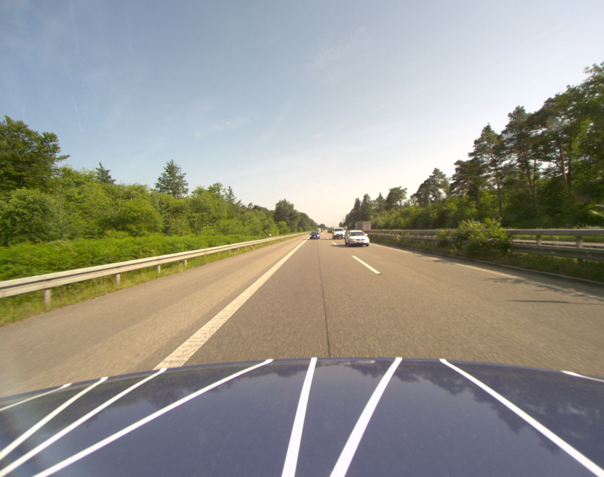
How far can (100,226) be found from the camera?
3356cm

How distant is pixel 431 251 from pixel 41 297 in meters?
15.8

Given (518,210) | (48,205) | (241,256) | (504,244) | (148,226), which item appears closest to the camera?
(504,244)

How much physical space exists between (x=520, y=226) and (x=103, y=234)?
58837mm

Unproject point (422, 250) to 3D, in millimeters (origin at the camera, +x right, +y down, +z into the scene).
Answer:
(7703, 759, 15508)

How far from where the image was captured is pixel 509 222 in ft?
156

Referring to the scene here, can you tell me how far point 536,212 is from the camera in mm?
37381

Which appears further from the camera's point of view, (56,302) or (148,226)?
(148,226)

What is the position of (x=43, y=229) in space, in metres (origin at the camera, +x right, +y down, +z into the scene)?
(-25.41, -0.96, 26.19)

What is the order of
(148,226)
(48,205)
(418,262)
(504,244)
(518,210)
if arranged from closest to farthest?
(504,244) < (418,262) < (48,205) < (148,226) < (518,210)

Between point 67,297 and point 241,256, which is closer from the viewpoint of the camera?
point 67,297

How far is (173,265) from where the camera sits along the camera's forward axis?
11.7 m

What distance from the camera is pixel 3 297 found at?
5.20 metres

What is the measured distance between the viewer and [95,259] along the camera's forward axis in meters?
8.31

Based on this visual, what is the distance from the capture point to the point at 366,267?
1096 centimetres

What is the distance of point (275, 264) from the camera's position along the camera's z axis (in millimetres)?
12676

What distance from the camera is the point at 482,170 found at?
4563cm

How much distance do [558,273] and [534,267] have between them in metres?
0.84

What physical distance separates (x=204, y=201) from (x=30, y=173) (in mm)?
20547

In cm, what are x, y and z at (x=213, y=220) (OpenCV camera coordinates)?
(-1632, -350, 4789)

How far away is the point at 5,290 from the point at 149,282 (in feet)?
10.5

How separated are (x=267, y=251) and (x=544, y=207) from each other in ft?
143

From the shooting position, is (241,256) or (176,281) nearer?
(176,281)
